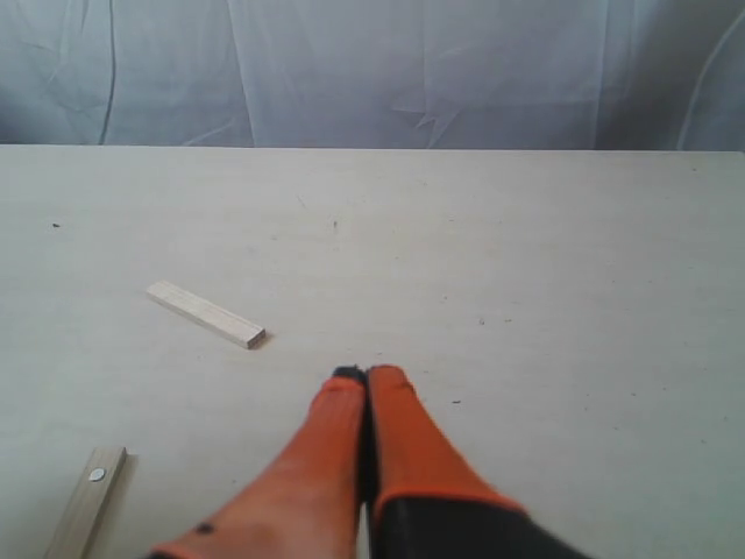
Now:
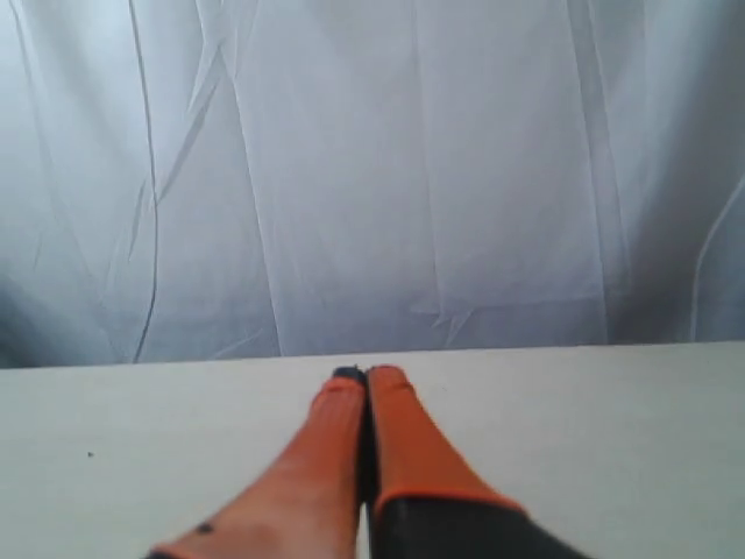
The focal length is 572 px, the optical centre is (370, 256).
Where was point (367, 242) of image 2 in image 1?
[350, 25]
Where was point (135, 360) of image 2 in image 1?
[101, 142]
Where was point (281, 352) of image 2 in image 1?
[254, 142]
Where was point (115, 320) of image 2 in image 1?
[74, 101]
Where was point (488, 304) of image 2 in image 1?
[476, 104]
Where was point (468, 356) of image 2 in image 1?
[450, 156]
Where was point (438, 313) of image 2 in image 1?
[422, 112]
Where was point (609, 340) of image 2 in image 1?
[594, 149]
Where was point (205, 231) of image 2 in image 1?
out of view
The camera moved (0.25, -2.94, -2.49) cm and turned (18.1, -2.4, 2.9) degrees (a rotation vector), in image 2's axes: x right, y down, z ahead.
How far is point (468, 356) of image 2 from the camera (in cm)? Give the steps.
Match in image 1: (450, 156)
Lens distortion: small
With the camera's turn undone = (450, 156) rotated by (-18.1, 2.4, -2.9) degrees = (474, 334)
Shift in y = 334 - 356 = -22 px
Pixels from centre = 334 - 256 = 78 px
Depth = (focal length * move down - pixels from centre * move ahead) / shift = (572 * (-2.94) - 78 * (-2.49)) / (-22) = (-1681.68 - (-194.22)) / (-22) = -1487.46 / (-22) = 67.6 cm
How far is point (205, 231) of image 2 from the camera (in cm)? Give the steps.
Match in image 1: out of view, so can't triangulate
Estimated depth ≈ 80.4 cm
